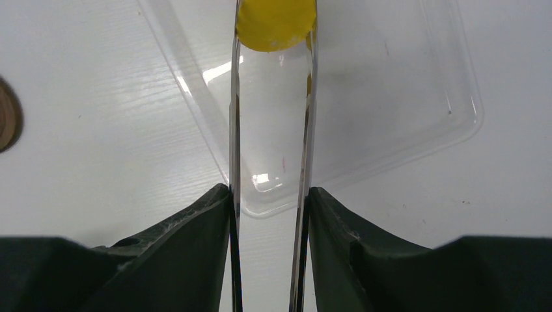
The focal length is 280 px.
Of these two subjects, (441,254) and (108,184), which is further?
(108,184)

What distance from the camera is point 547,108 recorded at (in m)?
0.268

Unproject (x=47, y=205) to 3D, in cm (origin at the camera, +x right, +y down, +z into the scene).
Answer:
(-24.4, 5.5, 29.9)

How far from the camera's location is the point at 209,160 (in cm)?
28.5

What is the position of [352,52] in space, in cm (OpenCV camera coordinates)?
(7.2, -9.4, 25.7)

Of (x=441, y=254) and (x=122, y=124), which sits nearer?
(x=441, y=254)

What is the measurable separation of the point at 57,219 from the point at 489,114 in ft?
1.510

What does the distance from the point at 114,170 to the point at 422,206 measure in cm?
32.4

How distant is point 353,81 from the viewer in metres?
0.264

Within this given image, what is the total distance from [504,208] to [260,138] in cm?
27.0

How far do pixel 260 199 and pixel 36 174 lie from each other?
0.236 metres

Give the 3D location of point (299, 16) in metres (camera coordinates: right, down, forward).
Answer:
(0.013, -0.071, 0.143)

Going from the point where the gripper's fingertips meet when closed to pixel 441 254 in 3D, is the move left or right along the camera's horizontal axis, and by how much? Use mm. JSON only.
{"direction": "right", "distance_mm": 25}

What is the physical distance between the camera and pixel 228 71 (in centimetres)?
26.3

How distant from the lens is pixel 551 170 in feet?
0.930

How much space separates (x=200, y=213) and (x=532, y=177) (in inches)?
13.68

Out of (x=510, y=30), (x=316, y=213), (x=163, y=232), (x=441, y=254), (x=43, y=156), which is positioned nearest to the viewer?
(x=441, y=254)

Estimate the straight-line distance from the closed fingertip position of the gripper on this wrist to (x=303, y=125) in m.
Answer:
0.138

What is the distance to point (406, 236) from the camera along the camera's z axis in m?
0.305

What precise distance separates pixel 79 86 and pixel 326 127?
0.790ft

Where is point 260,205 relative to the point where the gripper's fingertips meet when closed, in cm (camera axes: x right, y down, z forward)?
(-1.1, 3.5, 14.7)

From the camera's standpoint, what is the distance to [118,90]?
10.53 inches

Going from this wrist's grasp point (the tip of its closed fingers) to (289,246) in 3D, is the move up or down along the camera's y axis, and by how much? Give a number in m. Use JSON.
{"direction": "down", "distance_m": 0.083}

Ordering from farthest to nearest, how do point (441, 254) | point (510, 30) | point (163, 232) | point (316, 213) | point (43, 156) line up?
1. point (43, 156)
2. point (510, 30)
3. point (316, 213)
4. point (163, 232)
5. point (441, 254)

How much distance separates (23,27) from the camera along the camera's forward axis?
0.253 m

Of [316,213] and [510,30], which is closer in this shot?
[316,213]

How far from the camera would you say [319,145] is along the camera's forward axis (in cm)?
28.0
